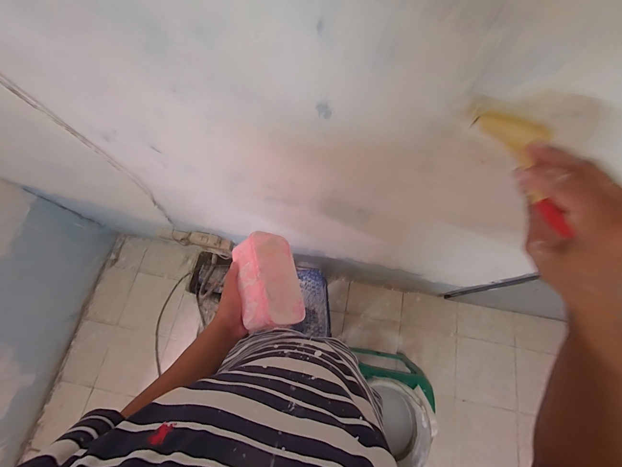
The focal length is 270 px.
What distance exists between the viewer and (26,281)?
3.737 ft

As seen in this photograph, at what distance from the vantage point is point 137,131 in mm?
536

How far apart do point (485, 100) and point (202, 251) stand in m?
1.467

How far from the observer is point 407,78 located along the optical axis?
0.307 meters

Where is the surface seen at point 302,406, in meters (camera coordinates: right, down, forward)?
(-0.010, 0.196, 0.310)

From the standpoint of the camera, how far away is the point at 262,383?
1.105 ft

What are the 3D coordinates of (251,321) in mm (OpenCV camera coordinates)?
(-107, 158, 493)

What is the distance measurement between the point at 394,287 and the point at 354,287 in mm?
209

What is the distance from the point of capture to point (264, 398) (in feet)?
1.012

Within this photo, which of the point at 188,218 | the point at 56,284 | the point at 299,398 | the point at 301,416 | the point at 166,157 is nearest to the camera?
the point at 301,416

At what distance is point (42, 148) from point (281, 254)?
42.26 inches

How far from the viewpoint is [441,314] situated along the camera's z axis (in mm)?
1470

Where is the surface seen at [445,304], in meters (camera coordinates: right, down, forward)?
(0.715, 0.379, 1.455)

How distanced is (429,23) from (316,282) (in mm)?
907

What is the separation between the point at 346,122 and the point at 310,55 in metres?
0.113

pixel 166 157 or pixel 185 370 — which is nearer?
pixel 185 370

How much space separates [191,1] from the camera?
271 mm

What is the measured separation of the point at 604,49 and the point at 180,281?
161.4cm

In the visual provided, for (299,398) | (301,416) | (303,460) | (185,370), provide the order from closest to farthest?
(303,460) < (301,416) < (299,398) < (185,370)

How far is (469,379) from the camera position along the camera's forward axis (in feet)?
4.509

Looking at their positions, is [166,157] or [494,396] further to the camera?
[494,396]

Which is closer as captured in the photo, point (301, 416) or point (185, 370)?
point (301, 416)

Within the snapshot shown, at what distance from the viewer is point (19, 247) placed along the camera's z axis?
107.7 centimetres
